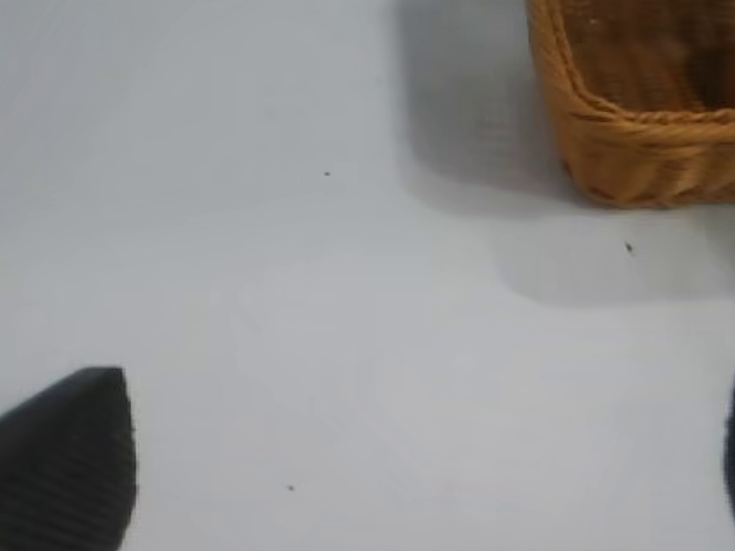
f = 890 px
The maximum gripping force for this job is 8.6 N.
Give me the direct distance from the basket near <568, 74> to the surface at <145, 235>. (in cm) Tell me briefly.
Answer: Straight-line distance, the basket near <568, 74> to the surface at <145, 235>: 22.5cm.
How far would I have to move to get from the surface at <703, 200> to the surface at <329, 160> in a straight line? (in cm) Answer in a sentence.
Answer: Measured in 3D, the distance from the surface at <703, 200> to the surface at <329, 160> is 20.4cm.
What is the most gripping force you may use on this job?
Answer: 8.6 N
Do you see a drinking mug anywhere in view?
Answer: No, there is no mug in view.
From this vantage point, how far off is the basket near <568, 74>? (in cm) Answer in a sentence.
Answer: In this image, the depth of the basket near <568, 74> is roughly 40.9cm.
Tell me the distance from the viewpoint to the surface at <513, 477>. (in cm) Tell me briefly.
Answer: Measured from the camera, the surface at <513, 477> is 38.3cm away.
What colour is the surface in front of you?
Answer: The surface is a pale greyish white.
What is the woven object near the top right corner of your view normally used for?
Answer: It is a basket, normally used for holding or carrying things.
